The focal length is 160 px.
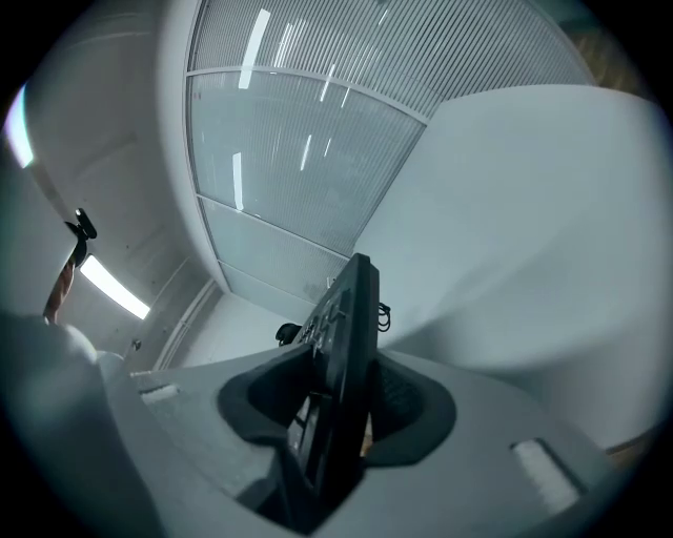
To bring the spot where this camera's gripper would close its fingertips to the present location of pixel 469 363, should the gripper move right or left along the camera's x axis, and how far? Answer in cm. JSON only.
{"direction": "right", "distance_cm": 15.4}

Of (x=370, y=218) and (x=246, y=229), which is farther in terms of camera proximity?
(x=246, y=229)

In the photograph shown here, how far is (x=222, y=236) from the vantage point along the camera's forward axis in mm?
1646

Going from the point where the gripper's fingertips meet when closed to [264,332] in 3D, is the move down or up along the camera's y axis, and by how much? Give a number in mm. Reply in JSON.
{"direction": "down", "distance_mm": 1250}

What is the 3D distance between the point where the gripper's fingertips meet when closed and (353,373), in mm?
34

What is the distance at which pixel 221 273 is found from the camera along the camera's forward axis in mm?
2387

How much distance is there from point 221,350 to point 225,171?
125.03 inches

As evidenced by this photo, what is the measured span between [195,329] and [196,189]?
9.606 ft

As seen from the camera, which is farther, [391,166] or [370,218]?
[370,218]

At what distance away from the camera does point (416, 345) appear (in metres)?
0.22

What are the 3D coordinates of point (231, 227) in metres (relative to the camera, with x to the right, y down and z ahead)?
(-1.101, -0.421, 1.479)

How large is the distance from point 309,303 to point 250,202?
5.025 feet

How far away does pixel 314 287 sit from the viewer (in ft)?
6.17

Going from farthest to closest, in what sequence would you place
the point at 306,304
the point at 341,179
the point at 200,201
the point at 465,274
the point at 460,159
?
the point at 306,304
the point at 200,201
the point at 341,179
the point at 460,159
the point at 465,274

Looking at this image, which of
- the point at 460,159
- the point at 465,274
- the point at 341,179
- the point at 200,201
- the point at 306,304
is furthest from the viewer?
the point at 306,304

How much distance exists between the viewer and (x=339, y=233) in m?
1.21

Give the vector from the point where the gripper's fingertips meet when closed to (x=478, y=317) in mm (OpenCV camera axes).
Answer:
(172, 6, 36)

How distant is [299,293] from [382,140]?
1.91 m

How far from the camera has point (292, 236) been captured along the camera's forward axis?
53.54 inches

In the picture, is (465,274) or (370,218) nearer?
(465,274)

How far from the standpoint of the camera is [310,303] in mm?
2229

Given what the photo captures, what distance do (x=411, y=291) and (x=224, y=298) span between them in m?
3.75

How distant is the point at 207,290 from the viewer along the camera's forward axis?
2784 millimetres

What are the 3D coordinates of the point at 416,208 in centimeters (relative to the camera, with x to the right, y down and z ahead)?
(22.6, -16.4, 40.2)

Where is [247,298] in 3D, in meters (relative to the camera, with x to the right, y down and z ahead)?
(-1.800, 0.647, 2.959)

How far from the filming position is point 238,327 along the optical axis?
2806 mm

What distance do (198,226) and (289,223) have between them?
1.39m
